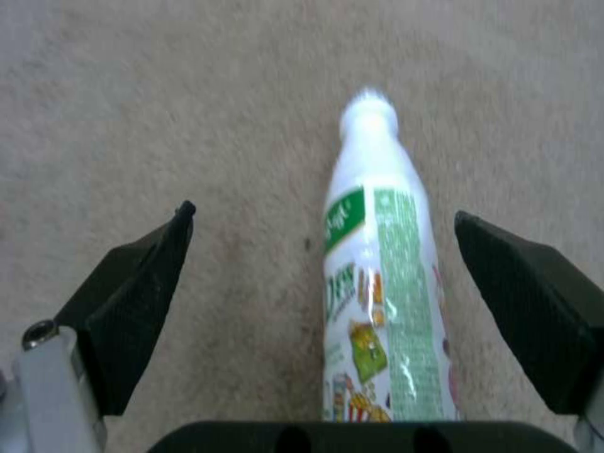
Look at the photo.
1. How far is the point at (31, 367) from me, looking through this camera?
0.060 m
2. How far does the camera sit from the point at (581, 306)?
0.073 m
3. Compare the depth of the point at (156, 296) and the point at (43, 354); which is closer to the camera?
the point at (43, 354)
